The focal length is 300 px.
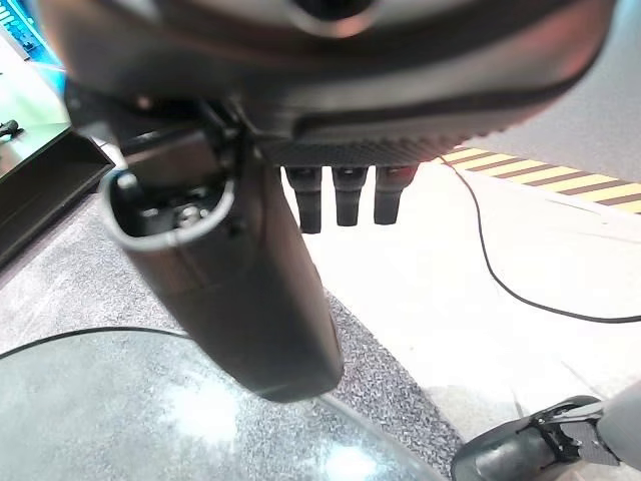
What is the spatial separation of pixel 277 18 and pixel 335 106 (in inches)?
0.62

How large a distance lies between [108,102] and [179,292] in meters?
0.037

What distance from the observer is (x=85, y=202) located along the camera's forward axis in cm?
110.3

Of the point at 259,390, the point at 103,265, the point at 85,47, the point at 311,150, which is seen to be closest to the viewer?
the point at 85,47

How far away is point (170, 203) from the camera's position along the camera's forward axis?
2.41 inches

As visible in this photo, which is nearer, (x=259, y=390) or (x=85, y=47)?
(x=85, y=47)

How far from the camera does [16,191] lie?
108.5cm

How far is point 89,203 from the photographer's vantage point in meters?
1.090

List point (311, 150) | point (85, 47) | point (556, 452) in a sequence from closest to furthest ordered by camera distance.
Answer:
point (85, 47) → point (311, 150) → point (556, 452)

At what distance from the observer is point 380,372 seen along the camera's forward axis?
0.502 meters

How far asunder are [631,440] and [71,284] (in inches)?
45.47

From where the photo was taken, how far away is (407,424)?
1.474 ft

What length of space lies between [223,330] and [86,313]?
3.022 feet

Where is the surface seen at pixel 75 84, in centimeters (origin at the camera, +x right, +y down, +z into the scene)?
(-4.1, -2.7, 5.0)

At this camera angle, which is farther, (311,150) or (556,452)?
(556,452)

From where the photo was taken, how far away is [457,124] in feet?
0.189

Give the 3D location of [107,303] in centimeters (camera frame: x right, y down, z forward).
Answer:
(-54.6, 13.7, 78.2)

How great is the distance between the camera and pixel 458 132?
0.060 metres

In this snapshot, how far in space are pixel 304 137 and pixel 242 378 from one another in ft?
0.233

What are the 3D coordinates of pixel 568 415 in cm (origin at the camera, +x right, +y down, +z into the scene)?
(31.6, 21.0, 38.2)

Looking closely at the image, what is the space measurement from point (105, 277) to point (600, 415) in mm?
1039

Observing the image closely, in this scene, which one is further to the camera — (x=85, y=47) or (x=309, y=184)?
(x=309, y=184)

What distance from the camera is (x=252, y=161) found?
63mm
